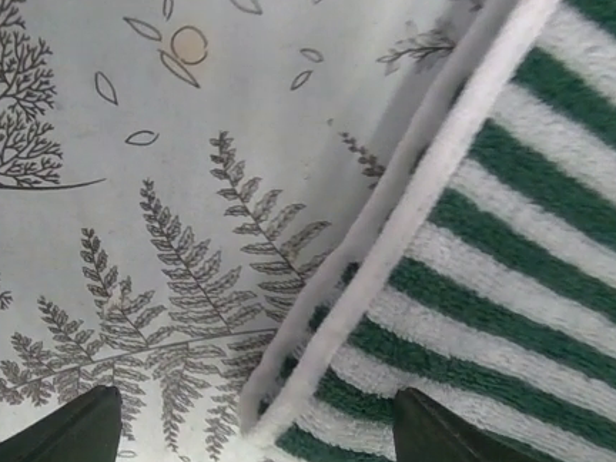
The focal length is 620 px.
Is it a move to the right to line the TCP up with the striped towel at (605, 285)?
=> yes
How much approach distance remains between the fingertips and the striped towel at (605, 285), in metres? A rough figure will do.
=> 0.03
